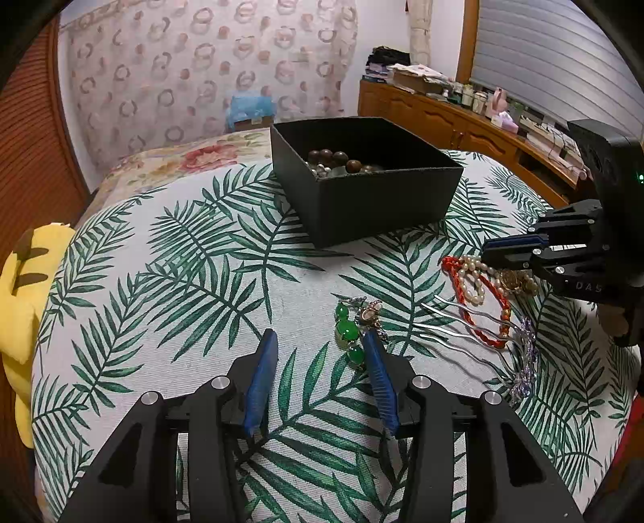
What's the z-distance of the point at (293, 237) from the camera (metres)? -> The point at (293, 237) sits about 0.182 m away.
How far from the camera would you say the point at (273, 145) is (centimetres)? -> It's 20.5 cm away.
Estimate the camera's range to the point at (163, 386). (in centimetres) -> It's about 10.6 cm away.
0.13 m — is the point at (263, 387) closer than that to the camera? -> Yes.
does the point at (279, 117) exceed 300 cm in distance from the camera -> No.
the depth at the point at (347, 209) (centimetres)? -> About 15.4 cm.
